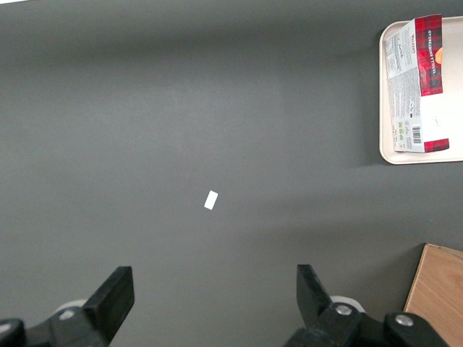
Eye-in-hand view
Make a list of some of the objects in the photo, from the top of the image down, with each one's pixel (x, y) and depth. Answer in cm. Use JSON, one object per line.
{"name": "red and white box", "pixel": [414, 53], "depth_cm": 43.9}
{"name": "small white paper piece", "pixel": [212, 197], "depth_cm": 57.2}

